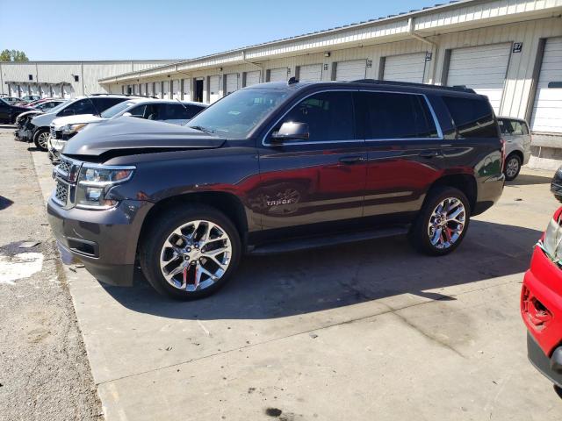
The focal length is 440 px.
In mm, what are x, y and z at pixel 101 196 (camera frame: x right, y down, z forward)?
(-1417, -107, 3436)

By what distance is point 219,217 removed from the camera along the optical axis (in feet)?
12.4

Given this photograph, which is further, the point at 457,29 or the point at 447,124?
the point at 457,29

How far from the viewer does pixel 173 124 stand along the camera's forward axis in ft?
14.6

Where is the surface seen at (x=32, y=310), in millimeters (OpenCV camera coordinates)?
(-2067, 827, 3615)

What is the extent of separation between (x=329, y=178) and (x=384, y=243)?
1.95 meters

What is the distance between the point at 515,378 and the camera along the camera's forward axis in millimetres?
2971

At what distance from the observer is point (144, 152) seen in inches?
140

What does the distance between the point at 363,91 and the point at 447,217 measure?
6.25 feet

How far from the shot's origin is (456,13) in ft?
41.2

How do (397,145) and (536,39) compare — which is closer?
(397,145)

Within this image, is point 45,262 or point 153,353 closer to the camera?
point 153,353

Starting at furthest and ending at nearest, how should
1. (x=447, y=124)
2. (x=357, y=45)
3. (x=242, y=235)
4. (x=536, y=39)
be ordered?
(x=357, y=45), (x=536, y=39), (x=447, y=124), (x=242, y=235)

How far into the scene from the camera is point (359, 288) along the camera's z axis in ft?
14.1

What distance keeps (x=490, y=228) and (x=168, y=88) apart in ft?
118

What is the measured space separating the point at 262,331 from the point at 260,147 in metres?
1.60

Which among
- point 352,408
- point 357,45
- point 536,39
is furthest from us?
point 357,45

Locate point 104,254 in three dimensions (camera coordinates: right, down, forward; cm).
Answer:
(-139, 35, 345)

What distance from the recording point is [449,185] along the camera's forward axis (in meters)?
5.39

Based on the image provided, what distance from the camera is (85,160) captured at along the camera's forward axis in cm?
363

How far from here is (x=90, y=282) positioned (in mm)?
4172

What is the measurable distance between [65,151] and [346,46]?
50.4ft

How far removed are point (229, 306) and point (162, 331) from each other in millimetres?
644
